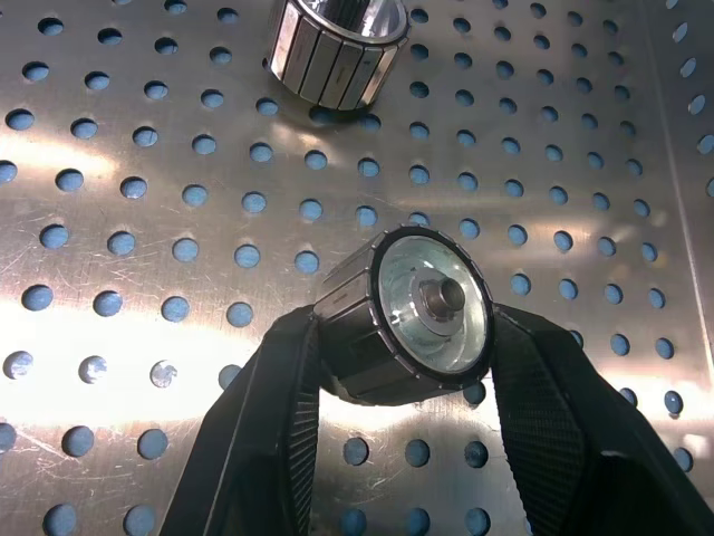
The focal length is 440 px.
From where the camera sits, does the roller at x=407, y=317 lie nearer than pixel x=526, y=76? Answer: yes
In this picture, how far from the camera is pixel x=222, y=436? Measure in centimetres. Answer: 6.1 cm
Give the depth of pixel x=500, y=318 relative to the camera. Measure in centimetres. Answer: 9.0 cm
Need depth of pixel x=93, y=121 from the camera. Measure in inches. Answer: 5.3 in
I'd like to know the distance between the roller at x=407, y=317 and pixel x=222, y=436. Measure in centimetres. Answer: 4.0 cm
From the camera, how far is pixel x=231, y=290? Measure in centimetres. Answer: 12.7 cm
